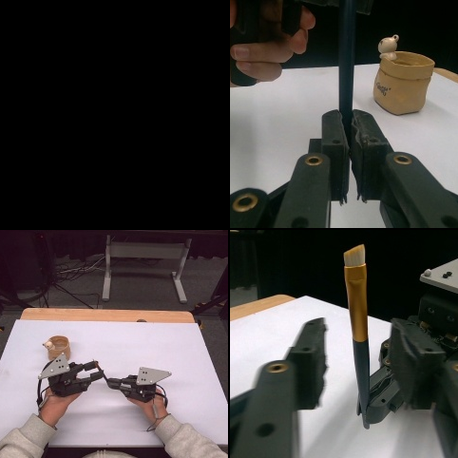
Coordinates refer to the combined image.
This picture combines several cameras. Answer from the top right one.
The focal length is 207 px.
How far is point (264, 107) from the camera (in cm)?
31.9
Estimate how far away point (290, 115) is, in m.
0.300
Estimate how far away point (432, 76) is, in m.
0.466
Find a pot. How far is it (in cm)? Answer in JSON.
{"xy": [403, 83], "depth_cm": 28.5}
